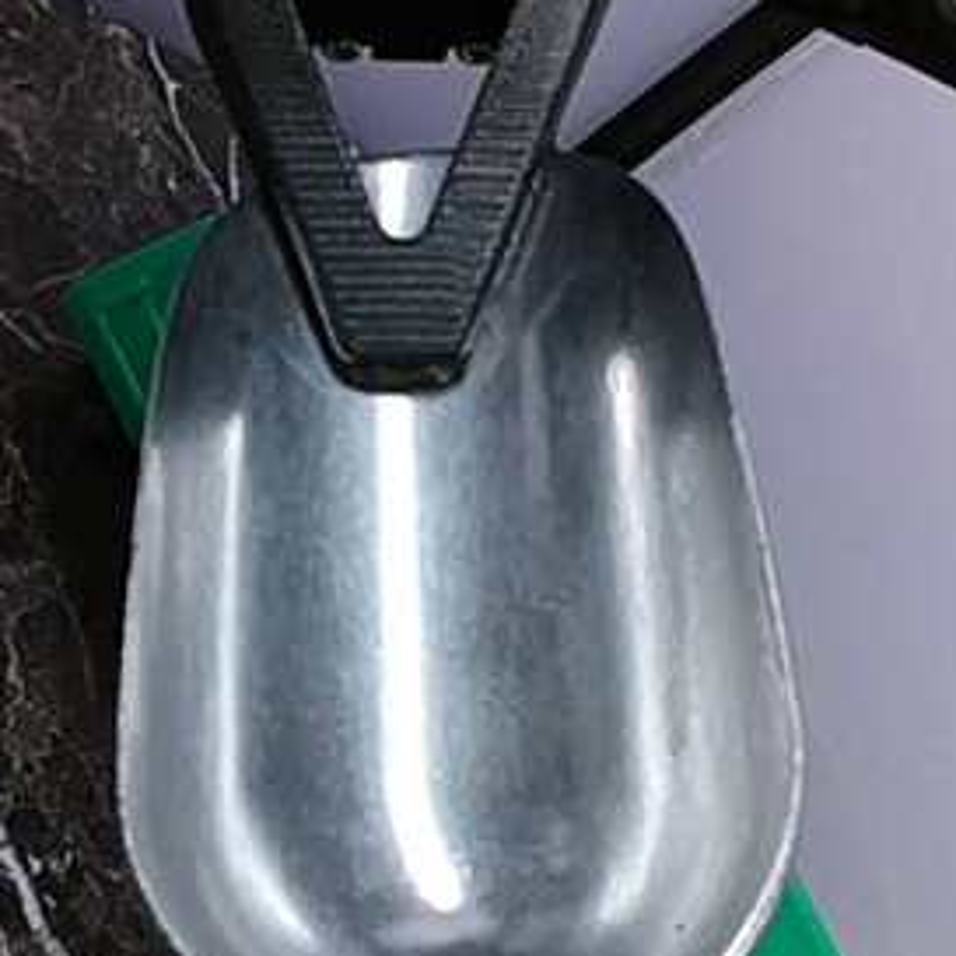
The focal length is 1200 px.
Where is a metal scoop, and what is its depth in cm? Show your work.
Position in the image: (463, 744)
Opposite edges: (129, 827), (797, 723)
Apparent span = √((797 − 129)² + (827 − 723)²) = 676 px
True span ≈ 7.0 cm
Depth = focal length × true span / apparent span = 1200 × 7.0 / 676 = 12.4 cm
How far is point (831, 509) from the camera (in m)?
0.72
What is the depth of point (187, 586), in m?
0.13
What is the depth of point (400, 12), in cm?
15.7
